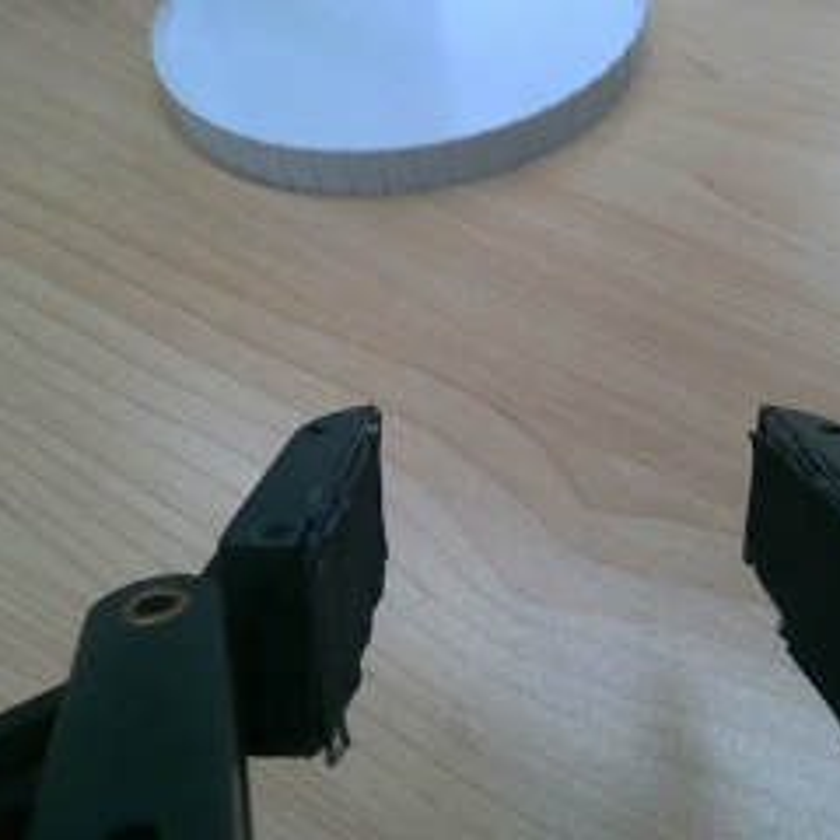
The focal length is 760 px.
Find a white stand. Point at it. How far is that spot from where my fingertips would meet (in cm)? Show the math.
Where the fingertips would meet: at (562, 463), depth ≈ 11.2 cm
White stand: at (351, 96), depth ≈ 23.0 cm
Ahead = object depth - fingertip depth = 23.0 - 11.2 = 11.8 cm
Right of the fingertips ≈ -5.5 cm
Down from the fingertips ≈ -10.5 cm
Total distance = √(ahead² + right² + down²) = √(11.8² + (-5.5)² + (-10.5)²) = 16.7 cm
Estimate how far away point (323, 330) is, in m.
0.198
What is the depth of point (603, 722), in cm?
14.1
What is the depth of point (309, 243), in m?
0.216
